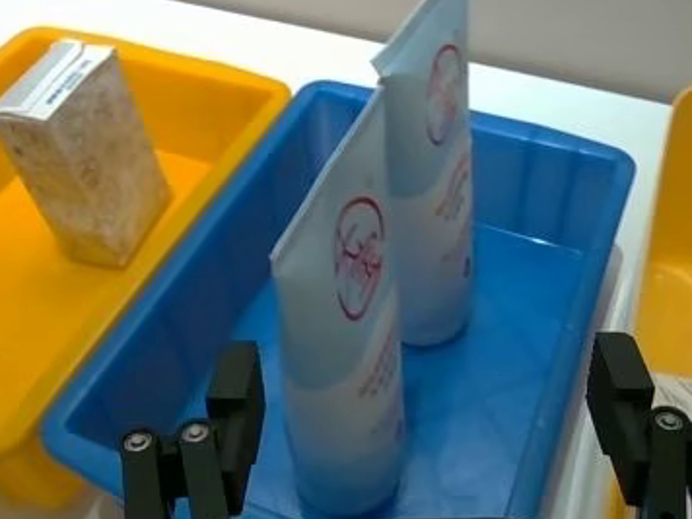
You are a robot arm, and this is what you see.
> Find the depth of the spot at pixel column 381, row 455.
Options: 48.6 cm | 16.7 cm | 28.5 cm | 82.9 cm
28.5 cm
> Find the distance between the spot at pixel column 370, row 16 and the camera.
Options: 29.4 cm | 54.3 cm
54.3 cm
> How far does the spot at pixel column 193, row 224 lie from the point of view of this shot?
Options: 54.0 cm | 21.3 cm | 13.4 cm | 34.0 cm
34.0 cm
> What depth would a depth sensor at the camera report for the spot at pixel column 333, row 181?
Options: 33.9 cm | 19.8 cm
19.8 cm
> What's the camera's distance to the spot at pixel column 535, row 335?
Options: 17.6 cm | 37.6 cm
37.6 cm
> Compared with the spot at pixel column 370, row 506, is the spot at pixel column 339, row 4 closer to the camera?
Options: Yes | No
No
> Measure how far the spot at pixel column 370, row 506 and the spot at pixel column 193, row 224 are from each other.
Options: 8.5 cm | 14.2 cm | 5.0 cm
14.2 cm
